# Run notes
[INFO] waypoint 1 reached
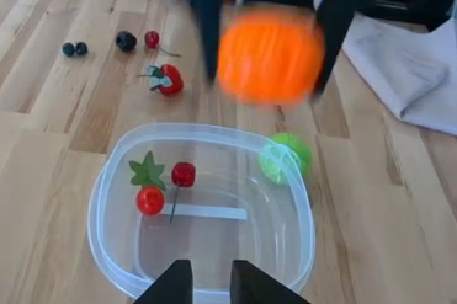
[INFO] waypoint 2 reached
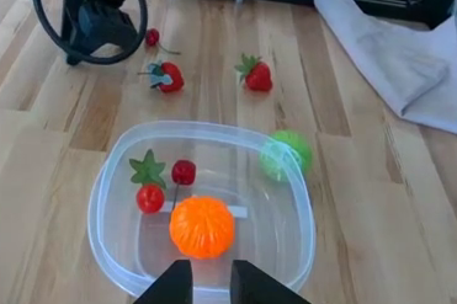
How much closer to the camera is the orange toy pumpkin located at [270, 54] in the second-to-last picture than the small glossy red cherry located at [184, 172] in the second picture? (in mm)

180 mm.

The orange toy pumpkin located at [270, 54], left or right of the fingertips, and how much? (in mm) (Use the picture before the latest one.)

Right 30 mm.

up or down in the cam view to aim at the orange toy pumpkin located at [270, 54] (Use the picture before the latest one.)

Up.

